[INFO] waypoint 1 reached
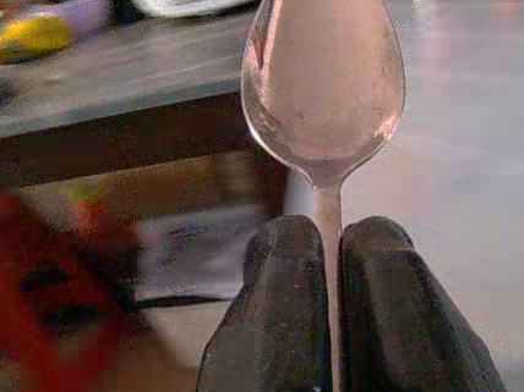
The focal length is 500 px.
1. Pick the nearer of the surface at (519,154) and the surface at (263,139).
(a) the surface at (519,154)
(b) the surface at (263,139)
b
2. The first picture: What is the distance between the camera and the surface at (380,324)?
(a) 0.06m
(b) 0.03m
a
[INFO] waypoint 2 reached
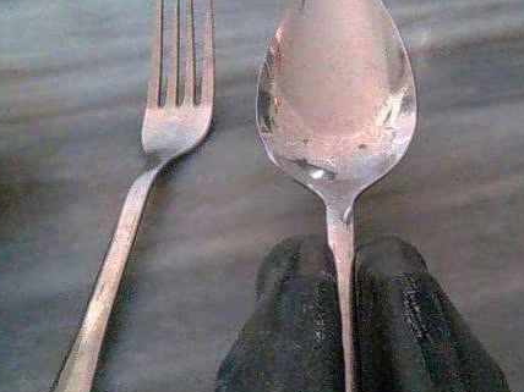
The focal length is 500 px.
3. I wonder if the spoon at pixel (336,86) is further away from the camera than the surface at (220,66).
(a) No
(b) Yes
a
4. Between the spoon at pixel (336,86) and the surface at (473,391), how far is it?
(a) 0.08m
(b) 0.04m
a
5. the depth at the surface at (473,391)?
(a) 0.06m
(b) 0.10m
a
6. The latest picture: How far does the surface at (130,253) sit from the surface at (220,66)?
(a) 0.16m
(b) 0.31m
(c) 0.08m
c
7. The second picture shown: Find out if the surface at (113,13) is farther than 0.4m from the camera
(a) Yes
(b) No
b
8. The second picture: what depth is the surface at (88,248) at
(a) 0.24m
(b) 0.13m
b
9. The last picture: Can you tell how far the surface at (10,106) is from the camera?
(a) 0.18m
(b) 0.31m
a
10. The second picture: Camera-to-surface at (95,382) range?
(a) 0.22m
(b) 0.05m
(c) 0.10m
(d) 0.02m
c
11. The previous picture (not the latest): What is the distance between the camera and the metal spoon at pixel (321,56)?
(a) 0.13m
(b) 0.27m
a
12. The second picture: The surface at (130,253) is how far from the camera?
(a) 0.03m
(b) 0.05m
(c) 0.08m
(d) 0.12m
d
